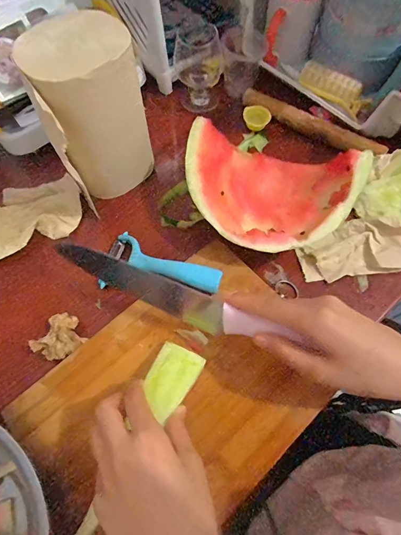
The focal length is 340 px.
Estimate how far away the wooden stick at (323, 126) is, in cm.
46.5
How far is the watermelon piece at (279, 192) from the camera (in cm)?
37.8
